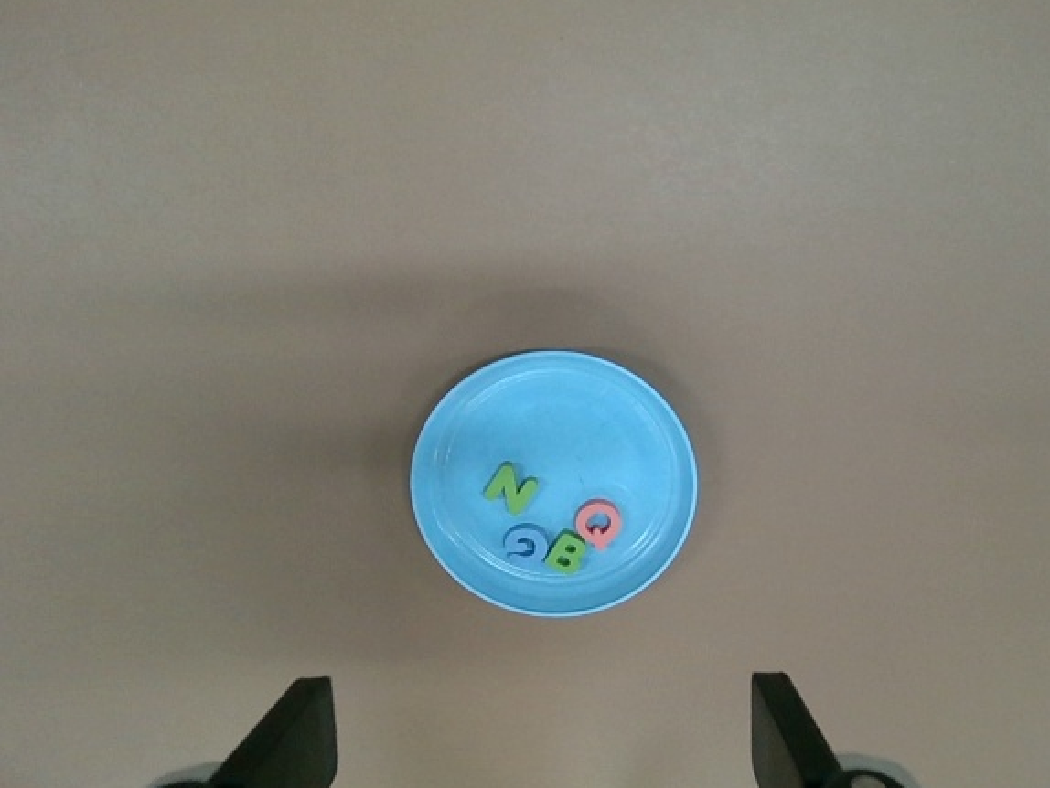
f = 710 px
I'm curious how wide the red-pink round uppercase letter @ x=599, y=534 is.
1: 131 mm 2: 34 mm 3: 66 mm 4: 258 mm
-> 2: 34 mm
